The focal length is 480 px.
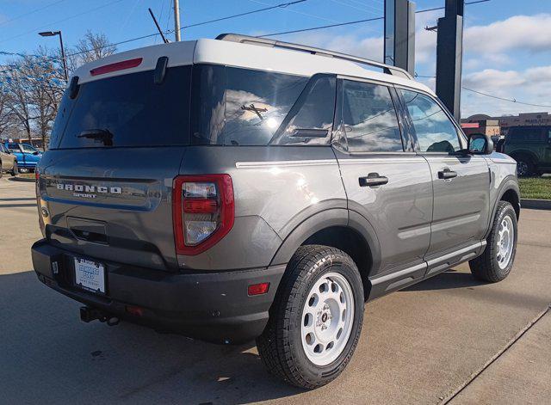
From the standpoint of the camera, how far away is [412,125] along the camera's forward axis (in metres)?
3.80

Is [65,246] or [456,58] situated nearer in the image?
[65,246]

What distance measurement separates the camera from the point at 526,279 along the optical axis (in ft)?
16.6

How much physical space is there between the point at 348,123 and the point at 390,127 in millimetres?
522

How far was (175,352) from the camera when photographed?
344 centimetres

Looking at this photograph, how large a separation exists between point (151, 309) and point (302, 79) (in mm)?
1619

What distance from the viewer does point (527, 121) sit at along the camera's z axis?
5834 centimetres

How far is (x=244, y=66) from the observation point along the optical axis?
2686mm

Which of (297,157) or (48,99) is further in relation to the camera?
(48,99)

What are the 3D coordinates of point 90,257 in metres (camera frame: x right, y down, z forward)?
(-1.10, 0.33, 2.85)

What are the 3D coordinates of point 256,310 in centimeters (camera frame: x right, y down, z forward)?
(-10, 57, 252)

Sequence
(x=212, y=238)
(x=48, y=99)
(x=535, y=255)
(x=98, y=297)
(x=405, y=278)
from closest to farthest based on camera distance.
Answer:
1. (x=212, y=238)
2. (x=98, y=297)
3. (x=405, y=278)
4. (x=535, y=255)
5. (x=48, y=99)

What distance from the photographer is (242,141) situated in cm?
257

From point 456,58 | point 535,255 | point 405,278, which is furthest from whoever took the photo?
point 456,58

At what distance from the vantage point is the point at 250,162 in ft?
8.18

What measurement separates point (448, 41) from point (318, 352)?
871 cm

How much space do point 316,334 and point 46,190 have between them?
2019 mm

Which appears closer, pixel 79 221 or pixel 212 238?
pixel 212 238

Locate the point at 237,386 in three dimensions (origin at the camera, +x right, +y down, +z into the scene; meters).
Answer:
(-0.23, 1.13, 2.93)

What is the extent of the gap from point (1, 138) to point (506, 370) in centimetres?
6410

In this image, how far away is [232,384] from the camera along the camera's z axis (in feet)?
9.68

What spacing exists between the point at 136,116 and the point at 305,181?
1.05 m

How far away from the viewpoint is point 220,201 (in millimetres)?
2352
